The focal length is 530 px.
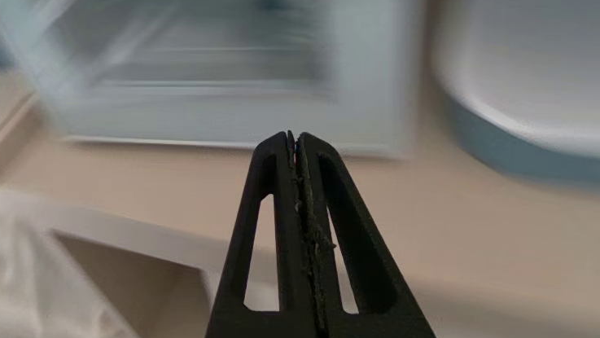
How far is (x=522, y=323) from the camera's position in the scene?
0.45 m

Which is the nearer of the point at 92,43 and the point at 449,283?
the point at 449,283

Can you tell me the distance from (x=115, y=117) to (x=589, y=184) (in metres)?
0.45

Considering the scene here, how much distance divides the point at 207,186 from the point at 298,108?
0.12 meters

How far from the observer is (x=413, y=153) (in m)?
0.53

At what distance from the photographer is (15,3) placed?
501 mm

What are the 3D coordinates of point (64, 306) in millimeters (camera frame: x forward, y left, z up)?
(979, 455, -266)

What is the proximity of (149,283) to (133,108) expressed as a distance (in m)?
0.51

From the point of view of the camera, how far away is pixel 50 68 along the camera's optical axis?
1.823ft

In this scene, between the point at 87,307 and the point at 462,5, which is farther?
the point at 87,307

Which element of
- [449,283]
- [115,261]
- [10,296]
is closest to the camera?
[449,283]

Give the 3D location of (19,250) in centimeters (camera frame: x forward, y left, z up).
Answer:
(96.3, 53.8, -15.5)

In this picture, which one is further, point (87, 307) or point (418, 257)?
point (87, 307)

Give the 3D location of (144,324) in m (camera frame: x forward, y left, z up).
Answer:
(0.951, 0.288, -0.287)

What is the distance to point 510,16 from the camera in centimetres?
63.2

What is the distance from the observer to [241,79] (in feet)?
1.77

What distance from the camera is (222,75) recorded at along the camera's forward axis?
54.6cm

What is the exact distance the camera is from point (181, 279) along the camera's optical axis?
102.4cm

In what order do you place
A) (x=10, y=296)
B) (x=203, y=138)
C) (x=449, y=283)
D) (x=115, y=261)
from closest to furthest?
(x=449, y=283) < (x=203, y=138) < (x=115, y=261) < (x=10, y=296)

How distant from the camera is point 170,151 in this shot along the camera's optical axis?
57.2 cm

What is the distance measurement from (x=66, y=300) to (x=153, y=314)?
172 mm

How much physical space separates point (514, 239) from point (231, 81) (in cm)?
30.1

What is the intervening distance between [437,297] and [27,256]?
816mm
